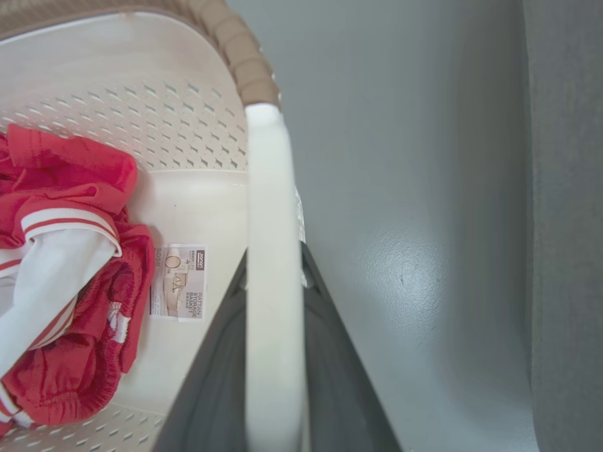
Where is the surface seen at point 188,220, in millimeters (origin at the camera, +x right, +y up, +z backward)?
(-85, 4, -223)

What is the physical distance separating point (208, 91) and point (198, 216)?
10.7cm

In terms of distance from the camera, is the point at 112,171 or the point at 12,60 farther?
the point at 112,171

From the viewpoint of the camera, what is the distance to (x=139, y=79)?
133 mm

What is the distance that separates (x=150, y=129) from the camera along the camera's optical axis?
171 mm

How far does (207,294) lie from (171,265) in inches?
1.38

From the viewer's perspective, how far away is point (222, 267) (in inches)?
8.76

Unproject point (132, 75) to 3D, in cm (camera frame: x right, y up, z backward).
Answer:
(-7.7, 7.0, -13.1)

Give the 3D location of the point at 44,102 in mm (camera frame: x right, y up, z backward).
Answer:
(-138, 67, -147)

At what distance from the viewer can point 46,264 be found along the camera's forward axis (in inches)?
5.97

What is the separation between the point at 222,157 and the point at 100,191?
0.081 metres

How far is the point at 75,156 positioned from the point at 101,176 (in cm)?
2.0

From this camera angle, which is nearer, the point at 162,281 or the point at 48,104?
the point at 48,104

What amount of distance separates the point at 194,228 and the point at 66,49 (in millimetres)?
133

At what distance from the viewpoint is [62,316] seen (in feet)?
0.541

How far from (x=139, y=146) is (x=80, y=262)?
8.1 centimetres

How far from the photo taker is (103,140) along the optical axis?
0.601 feet

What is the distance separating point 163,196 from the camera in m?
0.222

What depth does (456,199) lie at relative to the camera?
0.234 meters

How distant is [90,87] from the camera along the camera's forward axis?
0.454 feet
